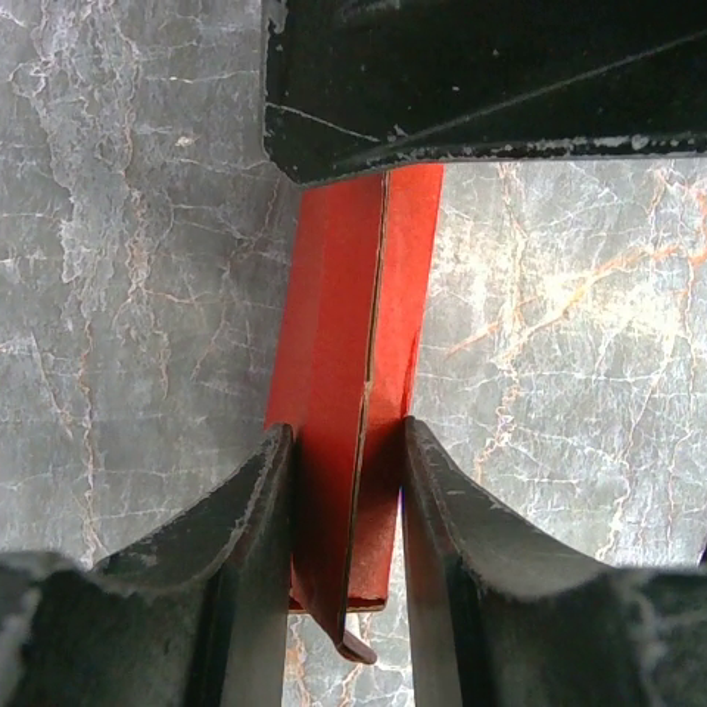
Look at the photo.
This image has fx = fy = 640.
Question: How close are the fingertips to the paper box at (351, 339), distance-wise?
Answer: Roughly 32mm.

